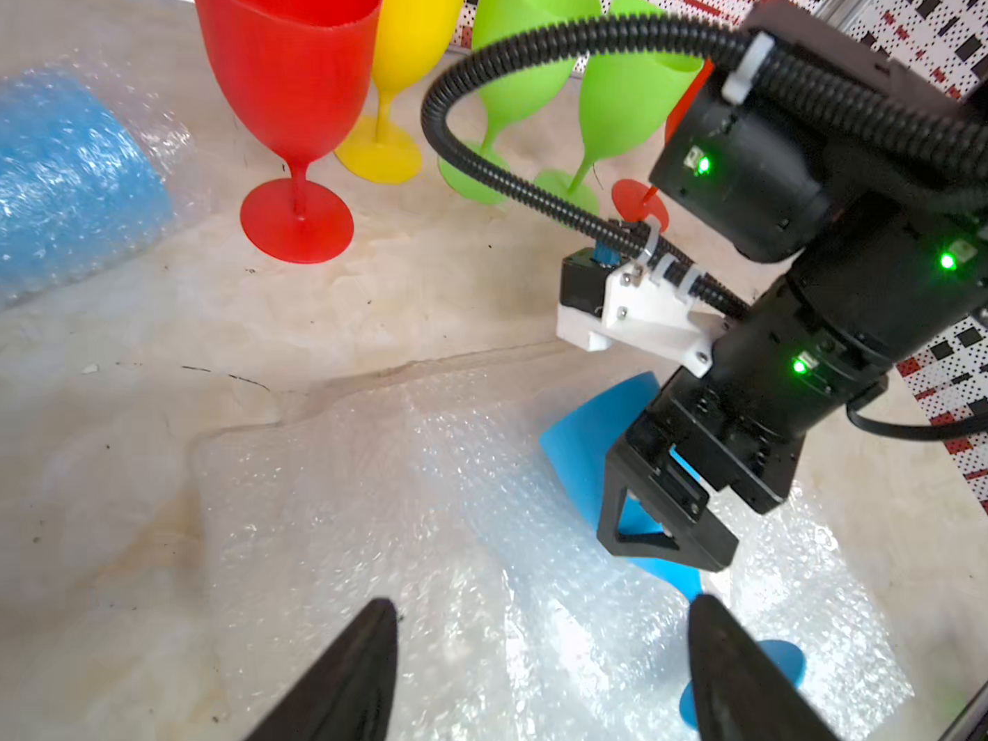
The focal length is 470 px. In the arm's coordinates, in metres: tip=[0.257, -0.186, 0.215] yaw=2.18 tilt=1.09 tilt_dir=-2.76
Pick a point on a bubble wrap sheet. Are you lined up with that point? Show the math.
Bubble wrap sheet: at (400, 497)
Where the gripper would land if lowered vertically: (389, 659)
Error right in the picture ≈ -0.006 m (as if seen from straight overhead; perspective puts the point's pixel right of the landing spot)
Error up in the picture ≈ 0.080 m
Picture right, in the arm's axes = (cos(yaw), sin(yaw)) = (cos(2.18), sin(2.18)) = (-0.572, 0.820)
Picture up, in the arm's axes = (-sin(yaw), cos(yaw)) = (-0.820, -0.572)
Move = error right × picture right + error up × picture up = -0.006 × (-0.572, 0.820) + 0.080 × (-0.820, -0.572) = (-0.062, -0.051) m
Goal = tip + move = (0.257, -0.186) + (-0.062, -0.051) = (0.195, -0.237) m
Length of the move = √((-0.062)² + (-0.051)²) = 0.080 m
Lined up (within 0.02 m)? 0.080 ≥ 0.02, so no
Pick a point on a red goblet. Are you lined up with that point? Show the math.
Red goblet: at (289, 1)
Where the gripper would land if lowered vertically: (389, 659)
Error right in the picture ≈ -0.120 m
Error up in the picture ≈ 0.281 m
Picture right, in the arm's axes = (cos(yaw), sin(yaw)) = (cos(2.18), sin(2.18)) = (-0.572, 0.820)
Picture up, in the arm's axes = (-sin(yaw), cos(yaw)) = (-0.820, -0.572)
Move = error right × picture right + error up × picture up = -0.120 × (-0.572, 0.820) + 0.281 × (-0.820, -0.572) = (-0.162, -0.259) m
Goal = tip + move = (0.257, -0.186) + (-0.162, -0.259) = (0.095, -0.445) m
Length of the move = √((-0.162)² + (-0.259)²) = 0.305 m
Lined up (within 0.02 m)? 0.305 ≥ 0.02, so no
